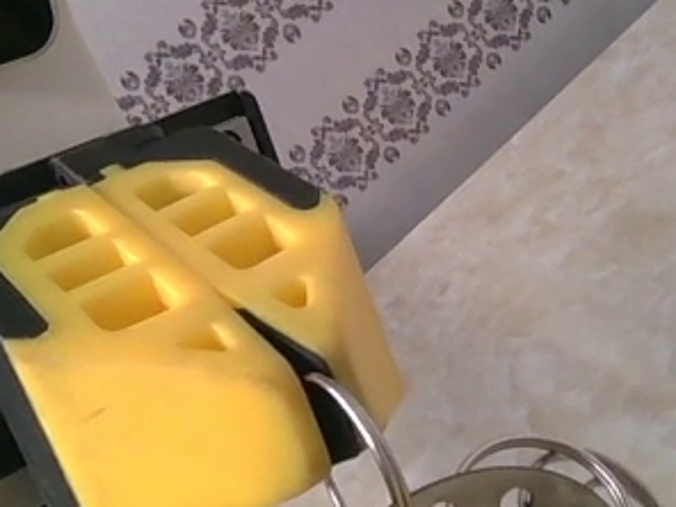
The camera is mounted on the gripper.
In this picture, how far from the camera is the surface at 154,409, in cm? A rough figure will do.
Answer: Approximately 11 cm
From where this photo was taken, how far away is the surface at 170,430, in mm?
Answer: Approximately 106 mm
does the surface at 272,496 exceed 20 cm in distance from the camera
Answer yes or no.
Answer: No
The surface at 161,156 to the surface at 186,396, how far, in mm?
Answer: Approximately 61 mm
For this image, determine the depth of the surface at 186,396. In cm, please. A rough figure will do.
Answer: Approximately 10 cm
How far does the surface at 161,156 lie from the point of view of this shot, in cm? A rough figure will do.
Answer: Approximately 15 cm
